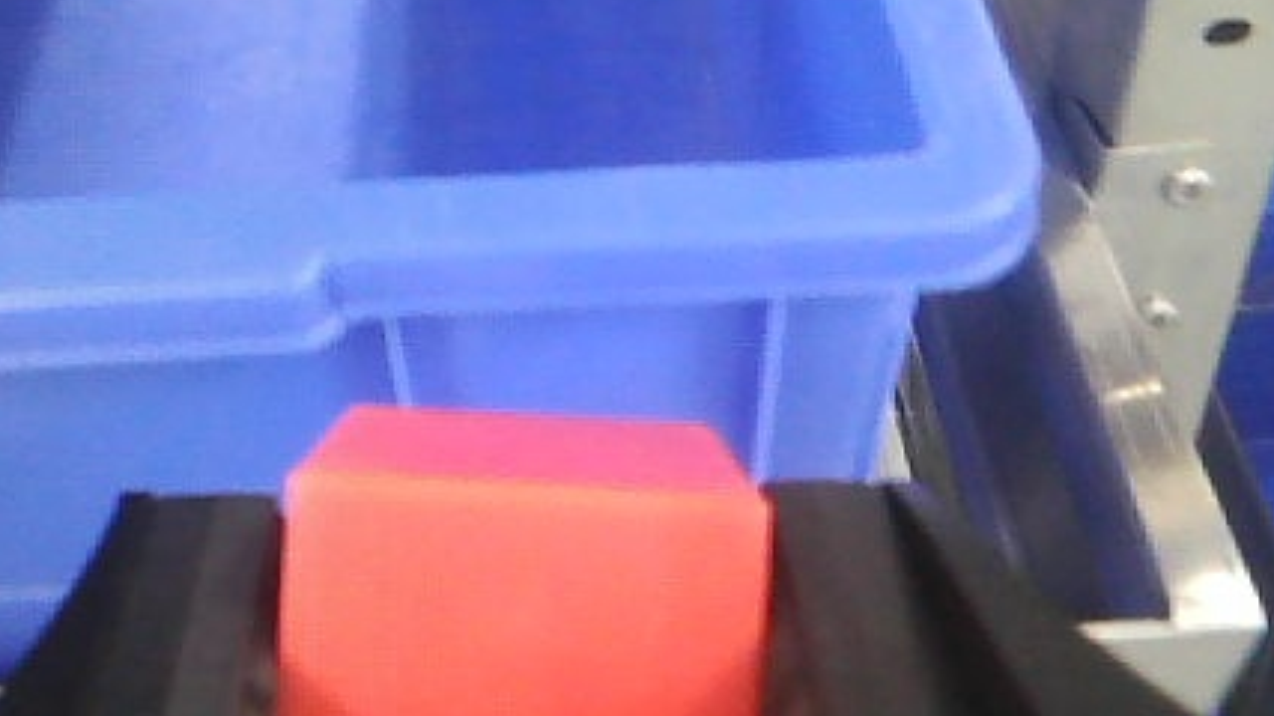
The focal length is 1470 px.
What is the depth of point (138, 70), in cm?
52.7
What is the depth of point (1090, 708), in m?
0.079
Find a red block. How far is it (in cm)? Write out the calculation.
Pixel: (526, 604)
Opposite edges: (281, 679), (756, 696)
Apparent span = sqrt((756 - 281)**2 + (696 - 679)**2) = 475 px
Physical span ~ 3.2 cm
Distance = focal length * physical span / apparent span = 1470 * 3.2 / 475 = 9.9 cm
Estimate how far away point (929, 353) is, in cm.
49.5
